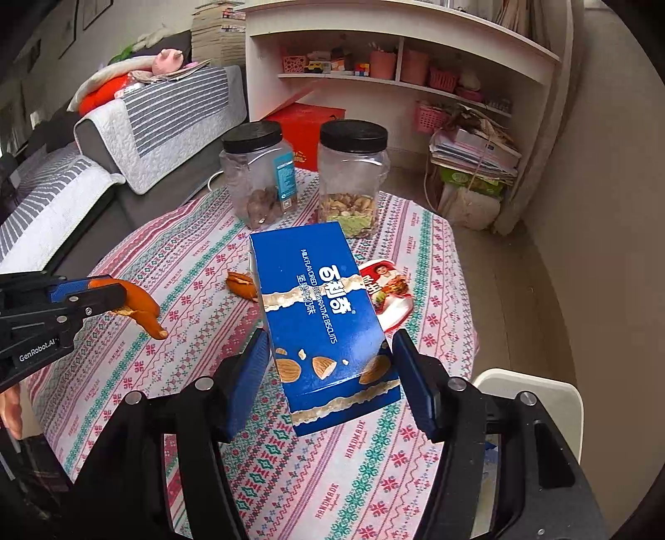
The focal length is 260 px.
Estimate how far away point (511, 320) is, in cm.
60.4
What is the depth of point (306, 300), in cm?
12.4
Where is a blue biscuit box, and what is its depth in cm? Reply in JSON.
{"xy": [320, 315], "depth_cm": 12.2}
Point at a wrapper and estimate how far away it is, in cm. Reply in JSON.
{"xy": [388, 290], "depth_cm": 28.0}
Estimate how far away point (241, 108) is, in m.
0.951
